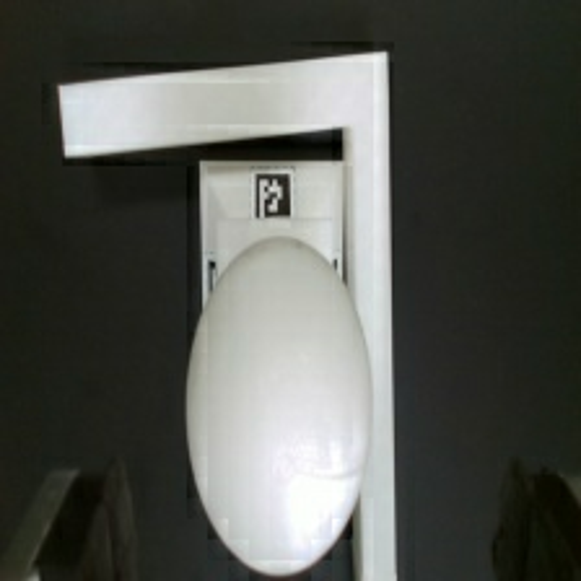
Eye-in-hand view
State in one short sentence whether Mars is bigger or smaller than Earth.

Mars is smaller than Earth.

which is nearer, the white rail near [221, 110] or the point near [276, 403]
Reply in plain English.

Closer: the point near [276, 403]

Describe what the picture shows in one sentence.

A glossy white oval object rests over a pale rectangular piece bearing a black-and-white square marker, beside a white bar with a bend in it, all against a dark background.

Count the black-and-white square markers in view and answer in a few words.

Just one marker

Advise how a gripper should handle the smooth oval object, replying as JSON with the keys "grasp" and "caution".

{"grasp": "close the fingers gently on the two long sides, near the middle", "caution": "the surface is curved and glossy, so it may slip"}

